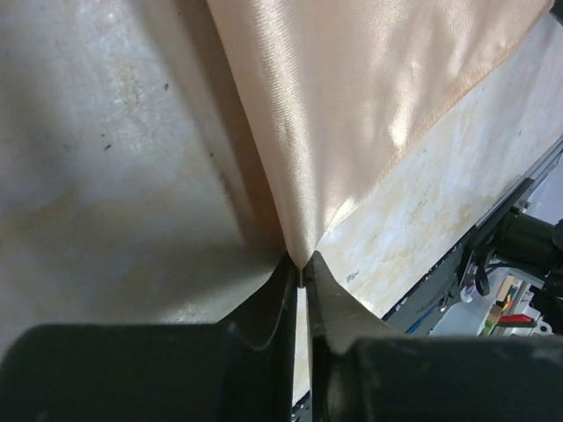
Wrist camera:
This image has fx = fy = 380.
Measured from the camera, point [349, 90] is 13.3 cm away.
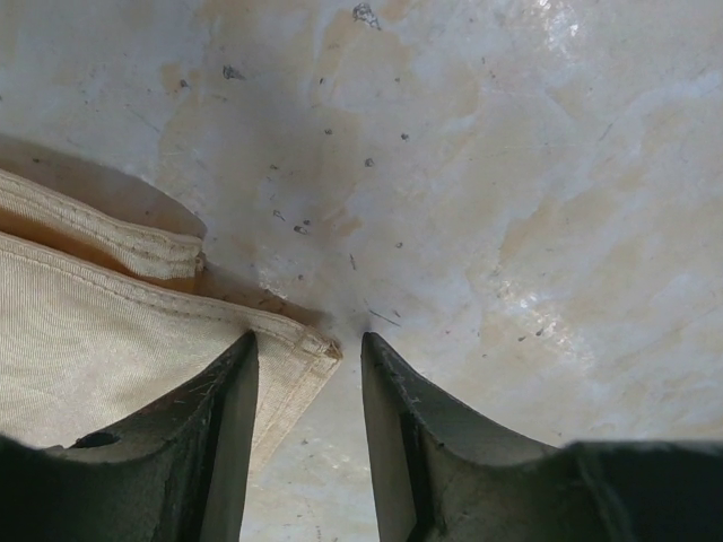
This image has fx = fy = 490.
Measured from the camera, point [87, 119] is 10.4 cm away.
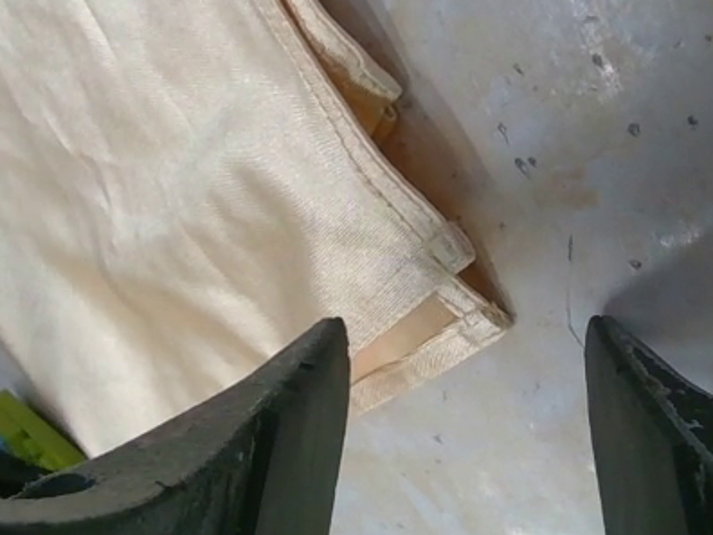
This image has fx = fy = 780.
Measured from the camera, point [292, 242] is 18.3 cm away.
